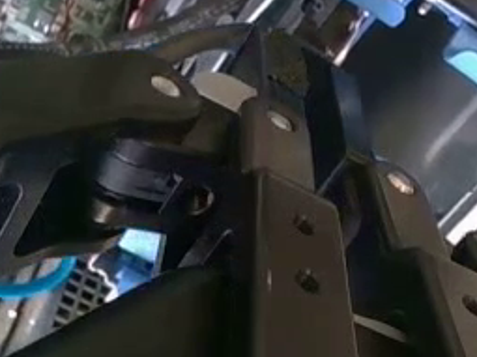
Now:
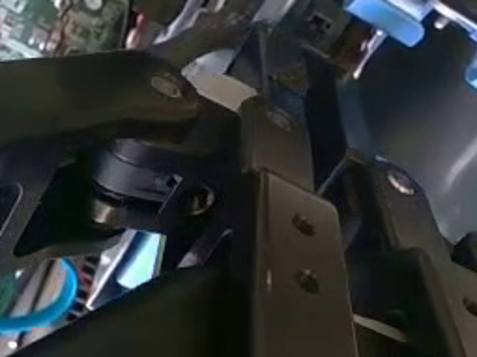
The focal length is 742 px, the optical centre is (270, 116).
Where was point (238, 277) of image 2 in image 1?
on the gripper
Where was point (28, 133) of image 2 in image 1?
on the gripper
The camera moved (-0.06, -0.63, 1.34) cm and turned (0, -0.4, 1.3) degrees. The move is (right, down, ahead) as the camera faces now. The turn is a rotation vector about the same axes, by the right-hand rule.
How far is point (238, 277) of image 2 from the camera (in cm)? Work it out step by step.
In image 1: it moves with the camera, so can't triangulate
Estimated depth ≈ 8.3 cm
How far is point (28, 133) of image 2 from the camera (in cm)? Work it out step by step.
In image 1: it moves with the camera, so can't triangulate
Estimated depth ≈ 8.7 cm
